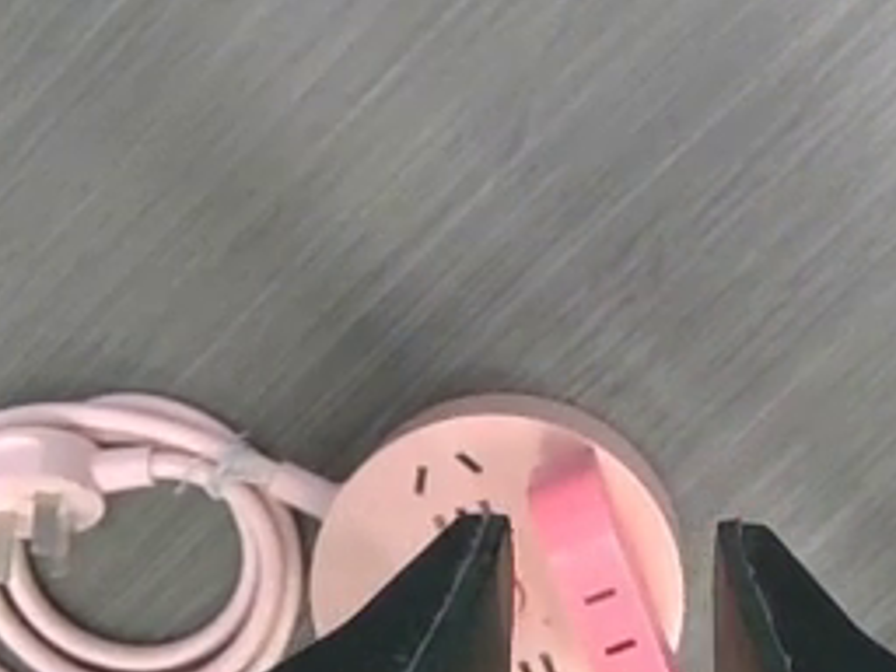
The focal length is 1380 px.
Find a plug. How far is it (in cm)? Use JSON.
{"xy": [29, 477], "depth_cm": 35.9}
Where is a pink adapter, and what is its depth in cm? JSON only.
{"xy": [596, 530], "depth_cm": 30.3}
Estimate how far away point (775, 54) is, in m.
0.368
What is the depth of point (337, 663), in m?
0.099
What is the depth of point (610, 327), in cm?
38.2
